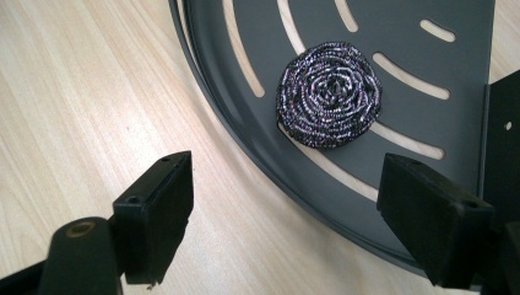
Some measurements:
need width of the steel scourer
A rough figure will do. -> ~0.06 metres
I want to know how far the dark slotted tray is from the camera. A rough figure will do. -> ~0.18 metres
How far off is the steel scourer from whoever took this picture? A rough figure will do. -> ~0.14 metres
